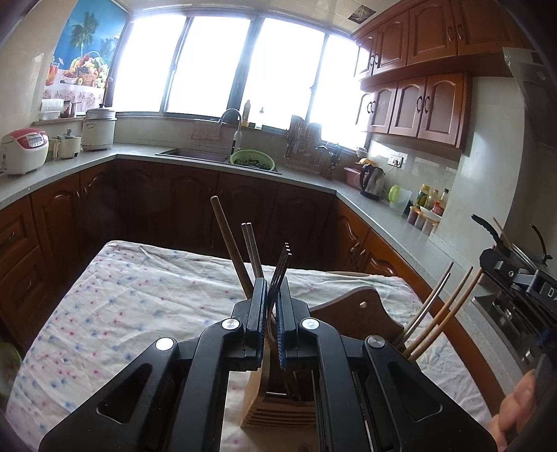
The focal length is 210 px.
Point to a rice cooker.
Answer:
(24, 150)

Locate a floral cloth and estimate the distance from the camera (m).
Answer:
(122, 313), 0.255 m

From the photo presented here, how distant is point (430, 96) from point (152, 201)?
174.5 centimetres

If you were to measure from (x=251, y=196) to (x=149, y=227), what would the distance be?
0.712m

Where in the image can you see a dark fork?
(284, 259)

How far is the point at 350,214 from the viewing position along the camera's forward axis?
105.2cm

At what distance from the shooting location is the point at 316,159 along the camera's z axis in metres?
1.548

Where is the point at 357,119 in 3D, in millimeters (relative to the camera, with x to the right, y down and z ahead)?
(765, -937, 1559)

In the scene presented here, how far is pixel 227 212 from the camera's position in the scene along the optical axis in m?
1.278

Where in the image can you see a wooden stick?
(228, 243)

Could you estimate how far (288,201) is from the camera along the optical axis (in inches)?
50.02

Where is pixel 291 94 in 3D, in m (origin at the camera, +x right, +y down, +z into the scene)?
(0.207, -1.197, 1.641)

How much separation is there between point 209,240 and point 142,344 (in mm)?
1145

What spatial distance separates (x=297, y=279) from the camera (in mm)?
441

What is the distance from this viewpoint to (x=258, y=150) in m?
1.615

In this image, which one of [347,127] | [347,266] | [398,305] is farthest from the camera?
[347,127]

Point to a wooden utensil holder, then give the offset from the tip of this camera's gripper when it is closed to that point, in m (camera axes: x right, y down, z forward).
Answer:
(362, 313), offset (0.079, 0.036, 0.026)

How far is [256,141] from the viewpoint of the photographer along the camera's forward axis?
5.233 ft

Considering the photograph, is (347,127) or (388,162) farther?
(347,127)

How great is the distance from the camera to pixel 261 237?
1.361 metres

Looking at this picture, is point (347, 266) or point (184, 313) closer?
point (184, 313)

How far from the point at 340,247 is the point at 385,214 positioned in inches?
11.70
